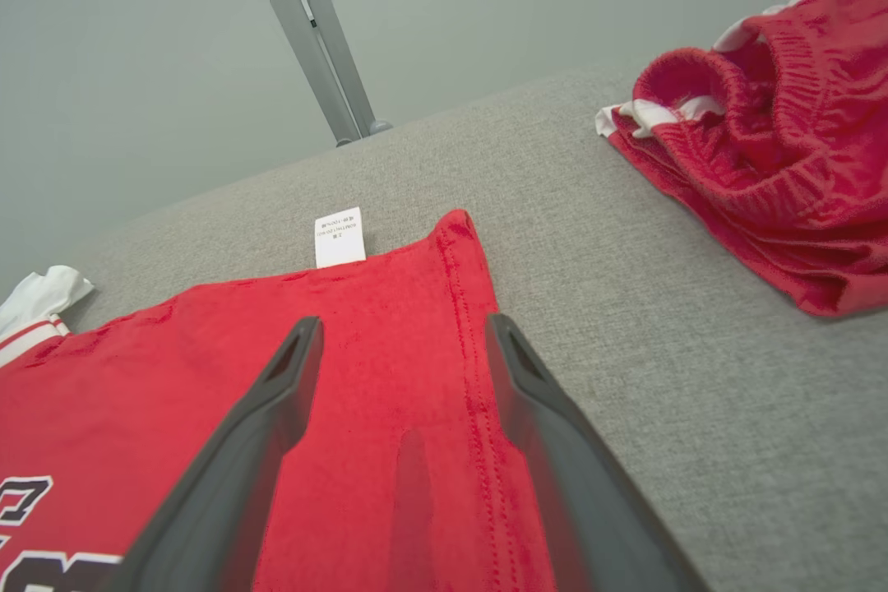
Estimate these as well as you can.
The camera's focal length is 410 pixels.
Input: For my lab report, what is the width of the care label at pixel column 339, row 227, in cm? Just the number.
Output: 2.5
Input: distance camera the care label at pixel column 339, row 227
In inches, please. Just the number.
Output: 8.5
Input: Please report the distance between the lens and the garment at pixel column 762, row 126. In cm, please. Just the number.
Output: 15.4
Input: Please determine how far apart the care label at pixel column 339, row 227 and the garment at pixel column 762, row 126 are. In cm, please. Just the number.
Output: 18.8
